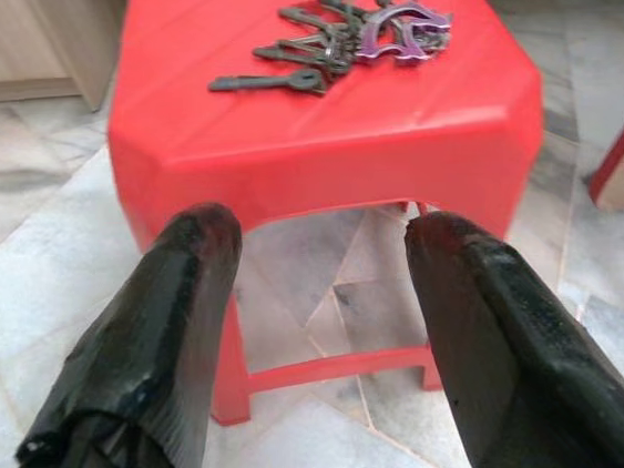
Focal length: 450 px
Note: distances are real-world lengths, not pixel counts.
<question>What's the length of the vector from pixel (340, 276) to pixel (299, 449)?</question>
<answer>25.9 cm.</answer>
<question>Checking: how far is pixel (340, 276) from my camera right now?</question>
<answer>71.2 cm.</answer>
<question>Give the 3D distance separating pixel (331, 18) and pixel (528, 242).</question>
<answer>58.0 cm.</answer>
<question>From the camera's point of view, is pixel (528, 242) more than 30 cm away?</question>
<answer>Yes.</answer>
<question>Camera-to-pixel (331, 18) range?</question>
<answer>30.6 cm.</answer>
<question>Guess how far pixel (374, 99) is from the lens.</question>
<answer>25.4 cm.</answer>
<question>What's the distance to pixel (218, 50) from the camera position?</question>
<answer>28.6 cm.</answer>
